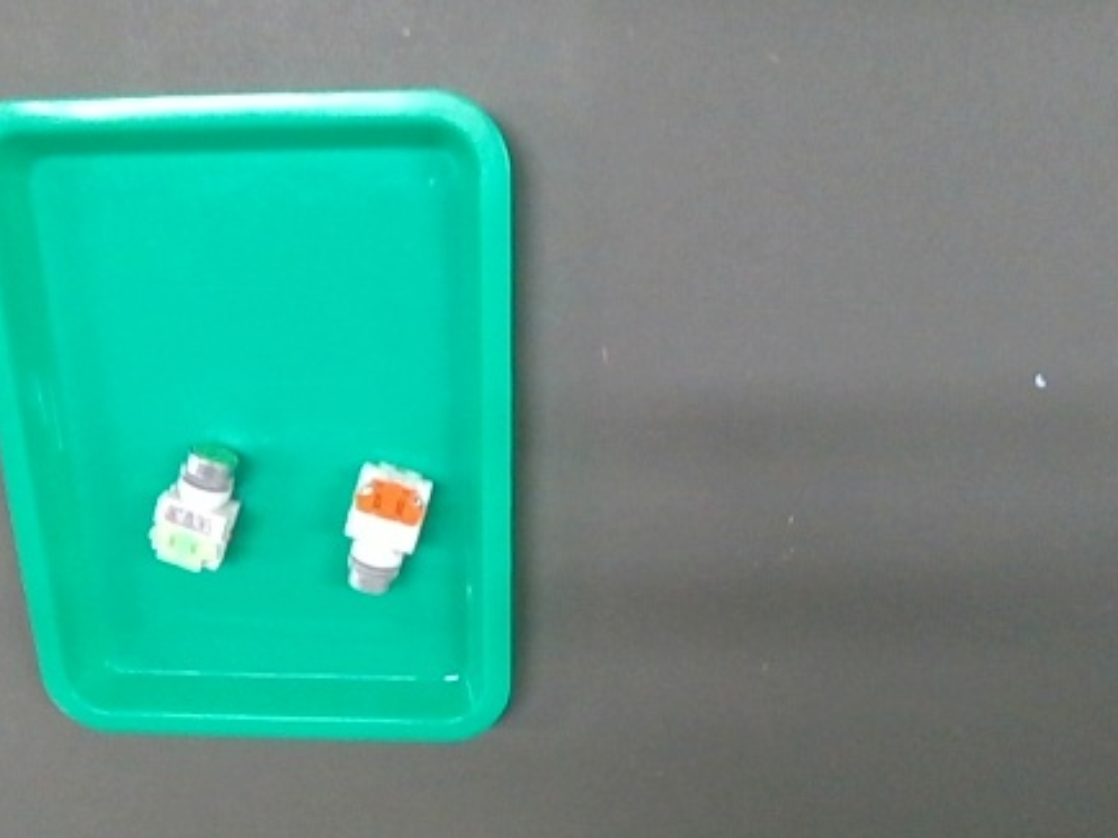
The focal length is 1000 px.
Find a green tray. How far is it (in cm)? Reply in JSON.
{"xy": [246, 274], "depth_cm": 50.1}
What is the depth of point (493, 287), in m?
0.466
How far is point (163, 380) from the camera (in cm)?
52.4
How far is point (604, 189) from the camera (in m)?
0.475
